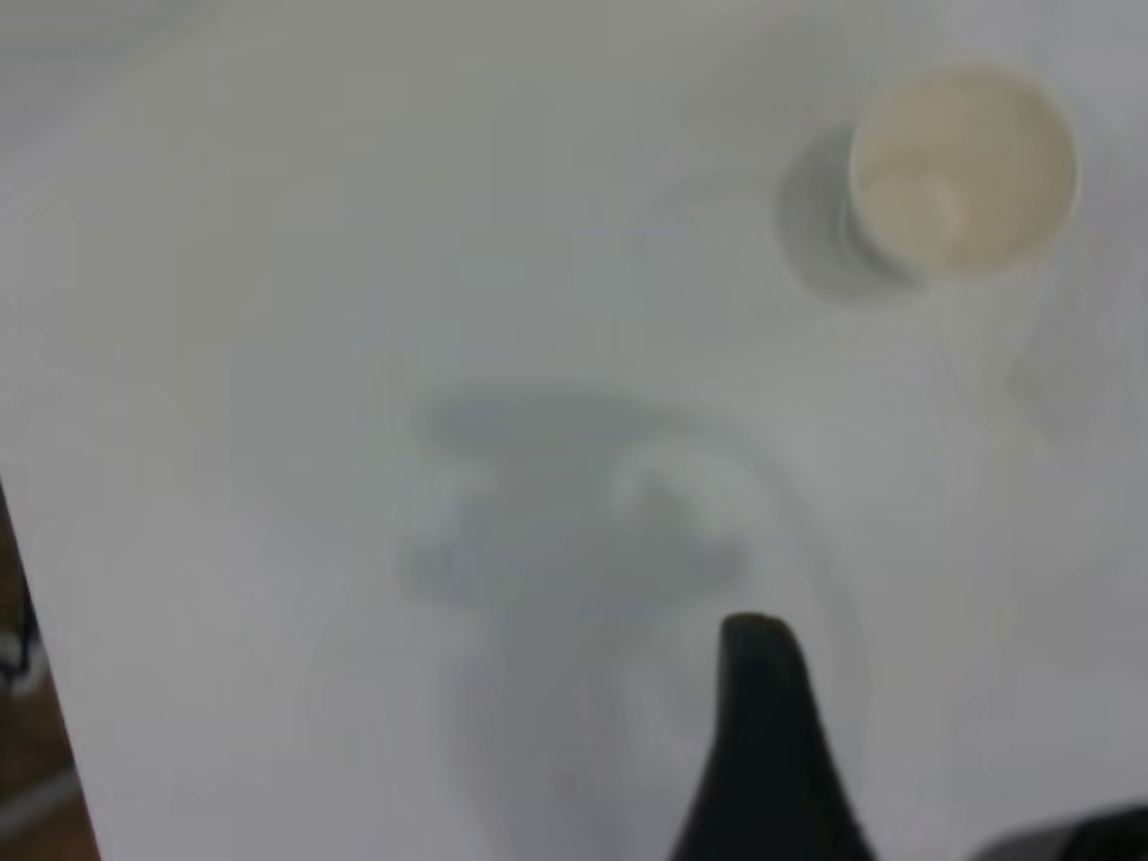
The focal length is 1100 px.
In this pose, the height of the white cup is 7.0 centimetres.
